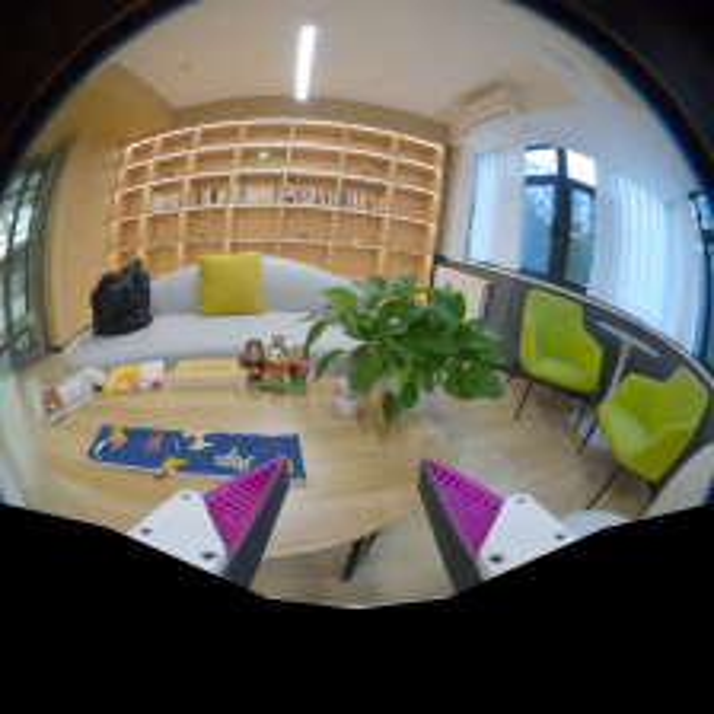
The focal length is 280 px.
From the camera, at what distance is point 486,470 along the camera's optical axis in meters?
1.13

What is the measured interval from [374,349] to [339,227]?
2.75 meters

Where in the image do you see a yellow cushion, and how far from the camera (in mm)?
(231, 285), 1443 mm

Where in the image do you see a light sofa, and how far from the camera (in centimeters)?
[192, 320], 130.9 centimeters

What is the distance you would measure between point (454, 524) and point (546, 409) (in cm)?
213.4

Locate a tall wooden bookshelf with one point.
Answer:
[282, 199]

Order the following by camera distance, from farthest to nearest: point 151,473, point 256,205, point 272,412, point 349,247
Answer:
point 349,247
point 256,205
point 272,412
point 151,473

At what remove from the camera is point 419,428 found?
64.8 cm

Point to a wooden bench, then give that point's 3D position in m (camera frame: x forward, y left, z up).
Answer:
[352, 479], at (0.476, 0.010, -0.226)

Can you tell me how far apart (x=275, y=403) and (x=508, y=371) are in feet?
7.40

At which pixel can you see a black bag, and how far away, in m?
(122, 304), 0.969 m

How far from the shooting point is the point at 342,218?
2.87 m

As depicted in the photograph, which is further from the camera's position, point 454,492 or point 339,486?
point 339,486

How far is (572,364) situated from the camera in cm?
148.7

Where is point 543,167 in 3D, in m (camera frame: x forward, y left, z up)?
(1.776, -1.864, 1.890)

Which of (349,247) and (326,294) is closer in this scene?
(326,294)

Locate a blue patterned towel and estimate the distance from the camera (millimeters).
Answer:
(192,454), 447 millimeters

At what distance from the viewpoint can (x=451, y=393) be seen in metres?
0.53

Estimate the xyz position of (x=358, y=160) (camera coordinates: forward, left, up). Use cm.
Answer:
(255.2, -1.2, 217.4)

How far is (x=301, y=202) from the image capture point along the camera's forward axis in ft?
8.72

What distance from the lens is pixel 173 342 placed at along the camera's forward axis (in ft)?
3.35

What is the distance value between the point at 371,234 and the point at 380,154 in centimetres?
97.7

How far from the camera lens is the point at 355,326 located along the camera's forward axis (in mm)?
574
